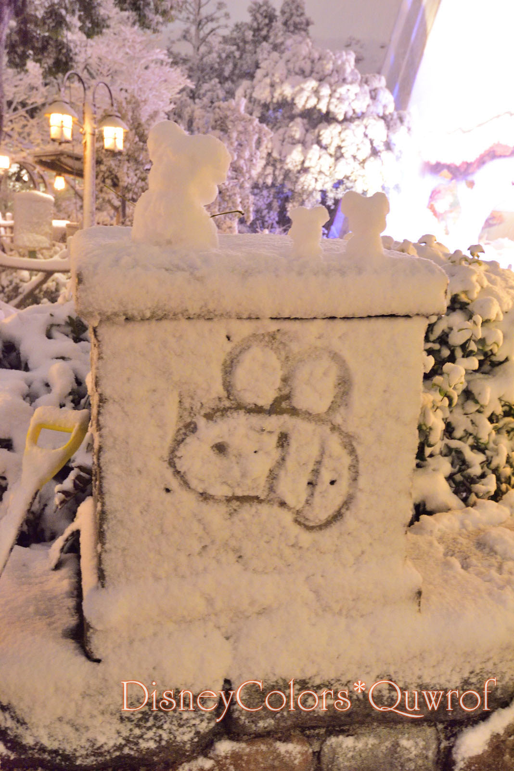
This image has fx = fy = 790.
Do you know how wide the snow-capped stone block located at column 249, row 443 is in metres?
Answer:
0.65m
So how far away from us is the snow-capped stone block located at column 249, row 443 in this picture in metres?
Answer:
1.59m
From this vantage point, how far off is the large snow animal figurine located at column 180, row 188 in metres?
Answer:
1.53m
